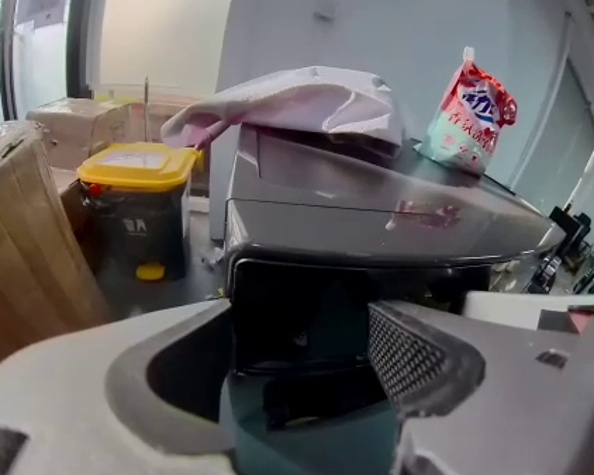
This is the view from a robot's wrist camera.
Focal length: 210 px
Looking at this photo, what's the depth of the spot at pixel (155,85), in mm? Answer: 850 millimeters, roughly.
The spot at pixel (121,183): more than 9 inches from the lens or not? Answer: yep
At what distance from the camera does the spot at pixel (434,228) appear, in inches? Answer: It's 5.5 inches away.
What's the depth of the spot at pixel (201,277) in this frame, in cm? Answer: Maybe 101.4 centimeters.
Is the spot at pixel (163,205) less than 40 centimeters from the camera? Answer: nope
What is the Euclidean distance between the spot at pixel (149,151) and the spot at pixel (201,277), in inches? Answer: Around 24.9 inches, point to point.
